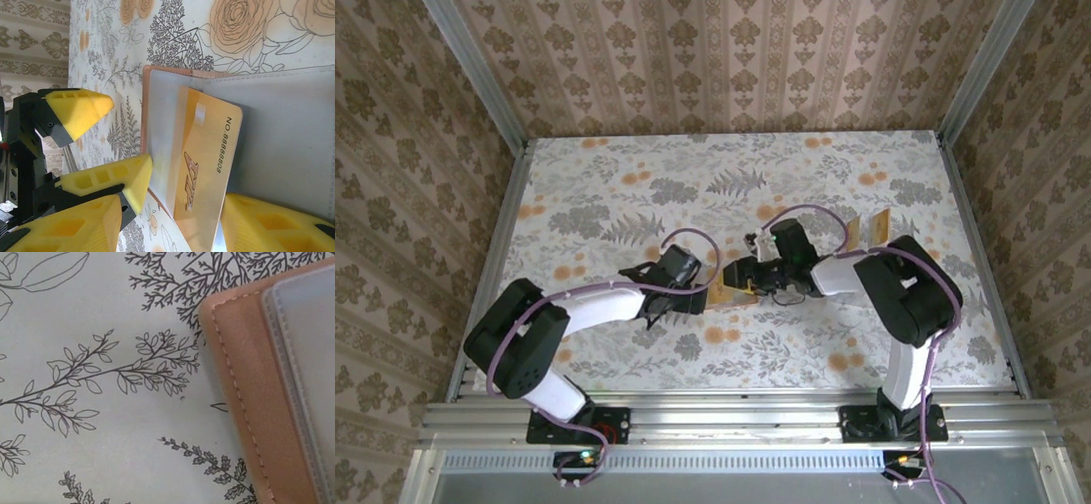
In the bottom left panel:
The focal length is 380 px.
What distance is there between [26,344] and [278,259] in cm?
7.3

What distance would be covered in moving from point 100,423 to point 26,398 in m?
0.022

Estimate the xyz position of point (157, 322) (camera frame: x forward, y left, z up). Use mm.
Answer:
(106, 3, 15)

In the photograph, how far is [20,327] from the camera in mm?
109

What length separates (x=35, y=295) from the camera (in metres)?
0.109

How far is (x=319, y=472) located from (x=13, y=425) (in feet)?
0.273

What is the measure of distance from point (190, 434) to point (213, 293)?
39 millimetres

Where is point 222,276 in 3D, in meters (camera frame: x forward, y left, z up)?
(0.105, -0.015, 0.028)

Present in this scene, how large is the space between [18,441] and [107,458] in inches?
0.99

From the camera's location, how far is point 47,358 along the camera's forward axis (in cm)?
10.7

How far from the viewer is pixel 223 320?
0.333ft

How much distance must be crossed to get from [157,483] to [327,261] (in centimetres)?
7.5

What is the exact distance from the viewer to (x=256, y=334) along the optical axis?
100mm

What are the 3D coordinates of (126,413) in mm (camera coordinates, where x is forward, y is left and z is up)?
(104, 11, -10)

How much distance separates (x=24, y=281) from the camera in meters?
0.110

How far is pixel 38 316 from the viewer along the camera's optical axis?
108 mm

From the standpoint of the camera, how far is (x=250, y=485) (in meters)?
0.100

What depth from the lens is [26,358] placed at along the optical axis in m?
0.108
